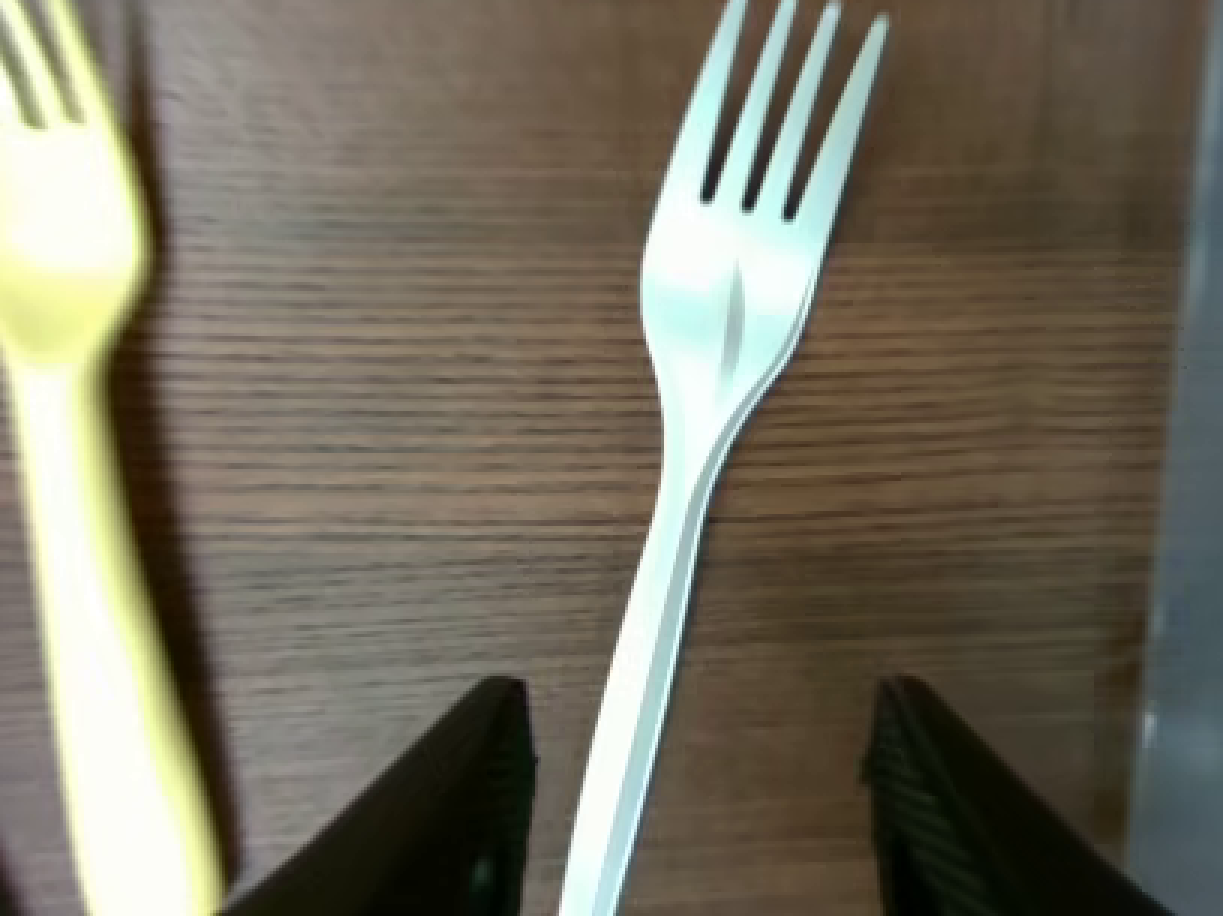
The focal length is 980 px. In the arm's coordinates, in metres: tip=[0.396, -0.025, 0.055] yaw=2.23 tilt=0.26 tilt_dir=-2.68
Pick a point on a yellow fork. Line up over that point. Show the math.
Yellow fork: at (49, 436)
Spot straight below the gripper: (683, 506)
Error right in the image: about -0.094 m
Error up in the image: about 0.013 m
Image right, in the arm's axes = (cos(yaw), sin(yaw)) = (cos(2.23), sin(2.23)) = (-0.612, 0.790)
Image up, in the arm's axes = (-sin(yaw), cos(yaw)) = (-0.790, -0.612)
Move = error right * image right + error up * image up = -0.094 * (-0.612, 0.790) + 0.013 * (-0.790, -0.612) = (0.047, -0.082) m
New position = tip + move = (0.396, -0.025) + (0.047, -0.082) = (0.443, -0.107) m
Distance to move = sqrt(0.047^2 + (-0.082)^2) = 0.095 m
Lined up to begin with (within 0.02 m)? 0.095 >= 0.02, so no
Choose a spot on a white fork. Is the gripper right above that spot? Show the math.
White fork: at (725, 406)
Spot straight below the gripper: (683, 506)
Error right in the image: about 0.006 m
Error up in the image: about 0.017 m
Image right, in the arm's axes = (cos(yaw), sin(yaw)) = (cos(2.23), sin(2.23)) = (-0.612, 0.790)
Image up, in the arm's axes = (-sin(yaw), cos(yaw)) = (-0.790, -0.612)
Move = error right * image right + error up * image up = 0.006 * (-0.612, 0.790) + 0.017 * (-0.790, -0.612) = (-0.017, -0.006) m
New position = tip + move = (0.396, -0.025) + (-0.017, -0.006) = (0.379, -0.031) m
Distance to move = sqrt((-0.017)^2 + (-0.006)^2) = 0.018 m
Lined up (within 0.02 m)? 0.018 < 0.02, so yes
